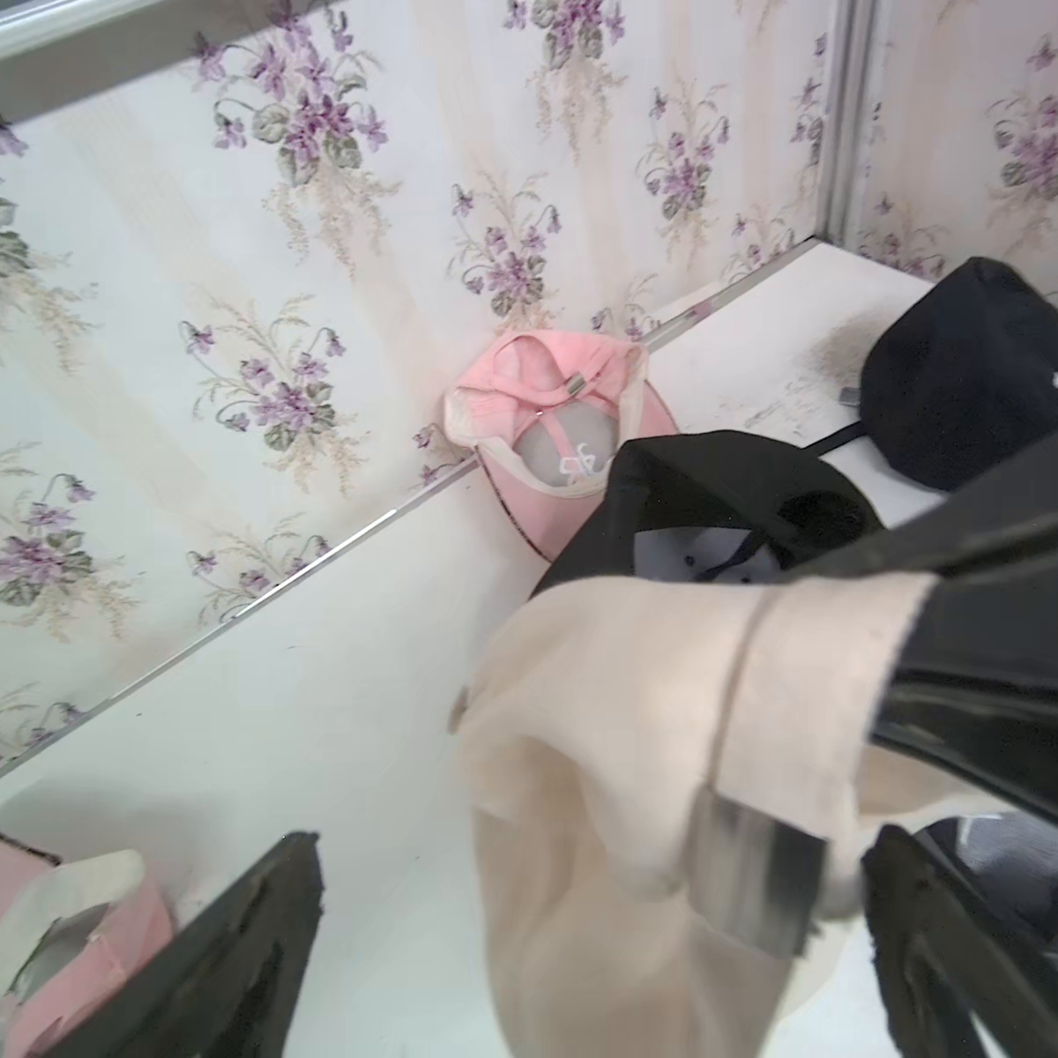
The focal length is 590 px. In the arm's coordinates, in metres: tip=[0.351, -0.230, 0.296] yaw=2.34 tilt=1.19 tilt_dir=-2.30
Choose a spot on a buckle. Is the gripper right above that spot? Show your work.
Buckle: at (756, 868)
Going straight down, the gripper lands at: (597, 860)
Offset right in the image ≈ 0.025 m
Offset up in the image ≈ -0.005 m
Image right, in the arm's axes = (cos(yaw), sin(yaw)) = (cos(2.34), sin(2.34)) = (-0.696, 0.718)
Image up, in the arm's axes = (-sin(yaw), cos(yaw)) = (-0.718, -0.696)
Move = offset right · image right + offset up · image up = 0.025 · (-0.696, 0.718) + (-0.005) · (-0.718, -0.696) = (-0.014, 0.021) m
New position = tip + move = (0.351, -0.230) + (-0.014, 0.021) = (0.337, -0.209) m
Length of the move = √((-0.014)² + 0.021²) = 0.025 m
Lined up (within 0.02 m)? 0.025 ≥ 0.02, so no
